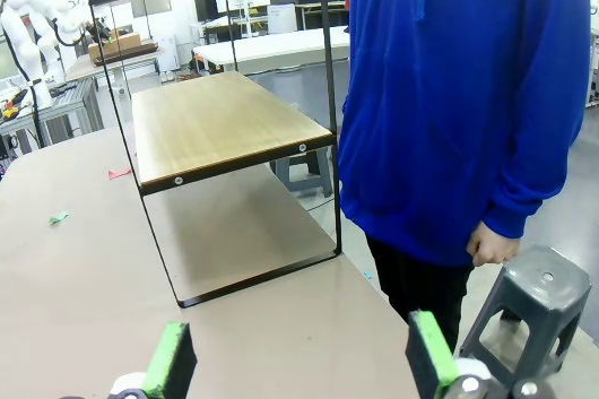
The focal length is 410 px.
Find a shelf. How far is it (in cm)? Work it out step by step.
Location: (217, 127)
Edge pixels: (134, 146), (291, 105)
Size in the image = √((291 − 134)² + (146 − 105)²) = 162 px
Actual size ≈ 19.9 cm
Depth = focal length × actual size / size in the image = 410 × 19.9 / 162 = 50.4 cm
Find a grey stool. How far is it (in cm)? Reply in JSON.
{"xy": [526, 291], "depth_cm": 93.2}
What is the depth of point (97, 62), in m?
2.090
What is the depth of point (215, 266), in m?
0.505
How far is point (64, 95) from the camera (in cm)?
221.7
